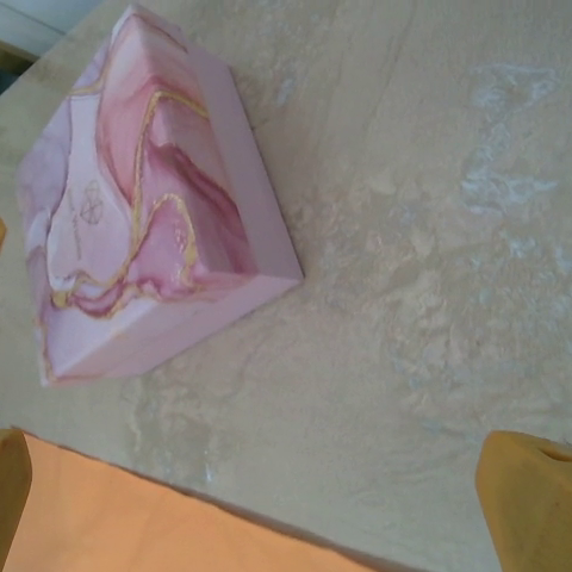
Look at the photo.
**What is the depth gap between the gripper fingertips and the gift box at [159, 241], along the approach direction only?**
4.6in

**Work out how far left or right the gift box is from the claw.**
Left: 1.6in

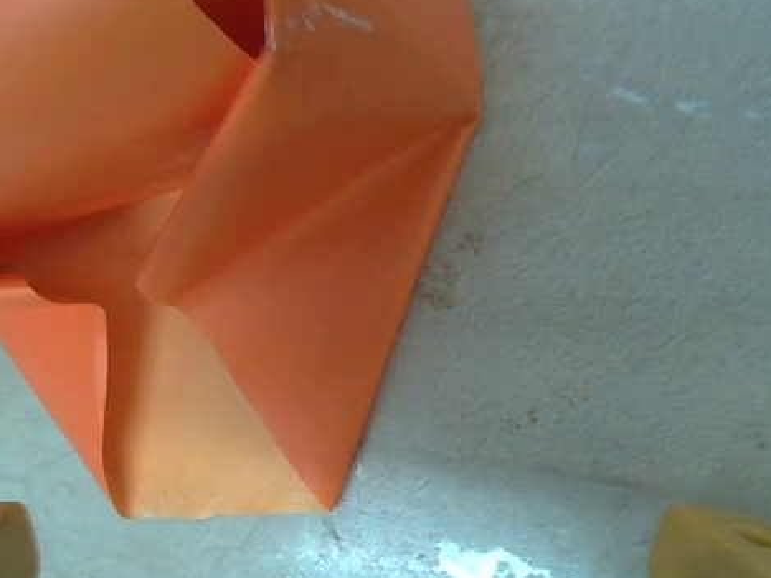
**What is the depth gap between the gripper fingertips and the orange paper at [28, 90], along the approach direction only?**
0.2in

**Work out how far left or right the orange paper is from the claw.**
Left: 1.4in

